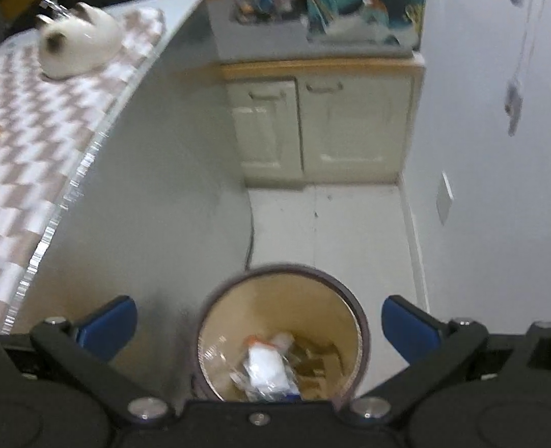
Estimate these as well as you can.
Which of the two, the point at (524, 409) or the point at (149, 38), is further from the camera?
The point at (149, 38)
How far does the point at (70, 49) lie from the point of view of this shot? Don't use digits.
Fifty-two centimetres
Tell me the distance from the viewpoint to the point at (242, 259). Don't use digits.
One hundred eleven centimetres
In this image, is the point at (366, 140) over 200 centimetres away from the camera?
No
Q: distance between the point at (366, 140) and the point at (70, 49)? Don't use digits.
Ninety-three centimetres
Roughly how far is the point at (355, 288) from the point at (8, 103) in the actual scene? Don't use digits.
One hundred one centimetres
